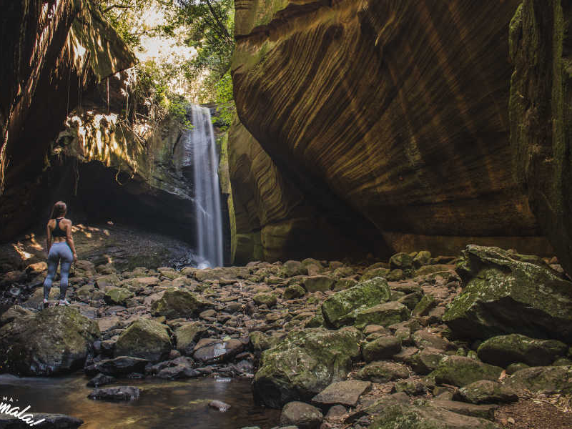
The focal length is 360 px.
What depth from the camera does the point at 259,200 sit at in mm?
13348

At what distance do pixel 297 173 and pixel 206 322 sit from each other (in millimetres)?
5882

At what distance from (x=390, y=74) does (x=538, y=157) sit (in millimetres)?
3907

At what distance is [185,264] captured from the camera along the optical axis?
17.0 meters

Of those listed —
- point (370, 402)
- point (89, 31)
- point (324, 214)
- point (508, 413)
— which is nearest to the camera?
point (508, 413)

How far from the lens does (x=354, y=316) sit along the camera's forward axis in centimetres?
406

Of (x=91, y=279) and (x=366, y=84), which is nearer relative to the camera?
(x=366, y=84)

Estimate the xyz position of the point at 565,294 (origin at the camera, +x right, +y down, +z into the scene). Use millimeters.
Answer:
(2075, 599, 2775)

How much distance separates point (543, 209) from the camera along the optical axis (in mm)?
3066

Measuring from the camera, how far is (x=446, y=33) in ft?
16.3

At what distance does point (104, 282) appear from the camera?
8.83m

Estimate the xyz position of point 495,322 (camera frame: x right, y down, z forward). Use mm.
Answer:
(1678, 866, 2976)

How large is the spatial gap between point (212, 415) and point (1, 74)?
5516 mm

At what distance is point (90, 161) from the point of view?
14.0 meters

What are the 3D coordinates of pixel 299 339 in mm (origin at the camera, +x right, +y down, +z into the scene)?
(121, 1164, 3382)

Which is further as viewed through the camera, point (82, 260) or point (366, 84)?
point (82, 260)

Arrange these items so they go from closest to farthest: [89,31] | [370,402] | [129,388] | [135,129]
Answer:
[370,402], [129,388], [89,31], [135,129]

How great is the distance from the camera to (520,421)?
203cm

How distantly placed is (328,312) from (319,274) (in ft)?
13.6

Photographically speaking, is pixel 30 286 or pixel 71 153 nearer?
pixel 30 286

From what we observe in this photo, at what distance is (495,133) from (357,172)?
320 cm

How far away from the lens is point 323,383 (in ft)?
9.79

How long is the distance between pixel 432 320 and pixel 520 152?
5.87 feet
